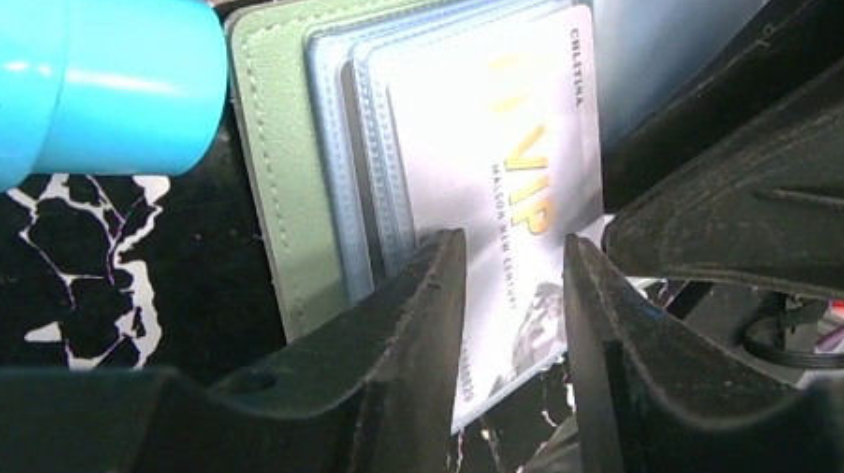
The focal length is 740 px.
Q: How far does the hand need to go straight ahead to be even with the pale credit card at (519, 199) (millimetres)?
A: The approach depth from the fingertips to the pale credit card at (519, 199) is about 16 mm.
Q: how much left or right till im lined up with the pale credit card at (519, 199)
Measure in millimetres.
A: Measured sideways from the fingers, the position of the pale credit card at (519, 199) is 2 mm right.
